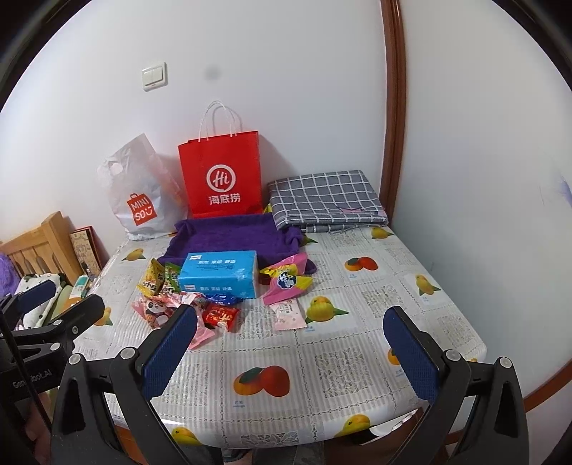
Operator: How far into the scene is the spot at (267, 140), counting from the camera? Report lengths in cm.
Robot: around 64.7cm
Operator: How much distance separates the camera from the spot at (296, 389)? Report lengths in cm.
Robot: around 26.5cm
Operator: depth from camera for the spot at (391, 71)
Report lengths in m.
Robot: around 0.511m
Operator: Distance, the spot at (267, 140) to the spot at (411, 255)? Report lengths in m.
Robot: around 0.546m
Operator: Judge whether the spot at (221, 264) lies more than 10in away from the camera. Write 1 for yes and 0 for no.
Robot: 1
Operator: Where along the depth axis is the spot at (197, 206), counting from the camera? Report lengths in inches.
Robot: around 24.5in
